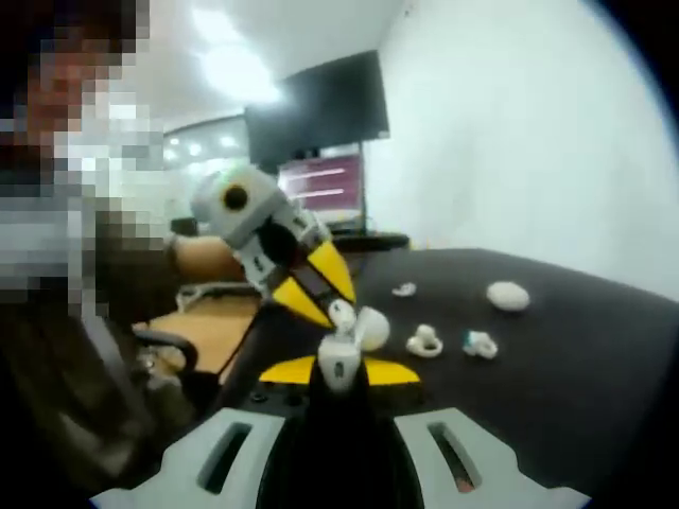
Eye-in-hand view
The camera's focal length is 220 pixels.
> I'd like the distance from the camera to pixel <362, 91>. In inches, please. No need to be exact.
Estimated at 23 in.
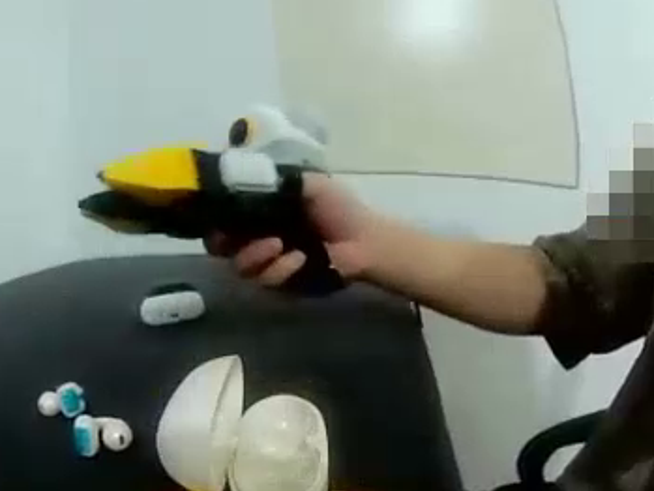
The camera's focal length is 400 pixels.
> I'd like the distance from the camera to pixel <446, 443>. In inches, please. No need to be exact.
Estimated at 6 in.
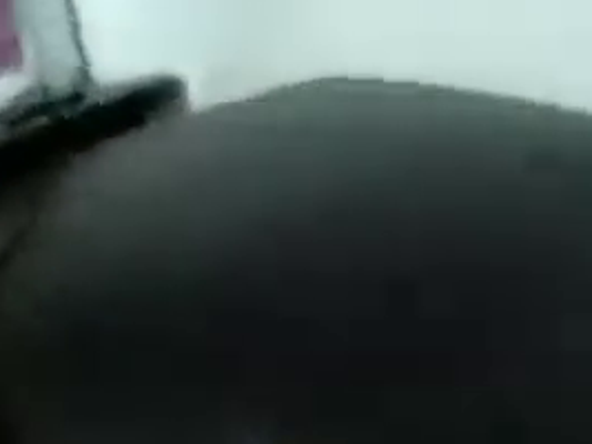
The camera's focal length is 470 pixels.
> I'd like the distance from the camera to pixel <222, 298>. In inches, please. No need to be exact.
Estimated at 8 in.
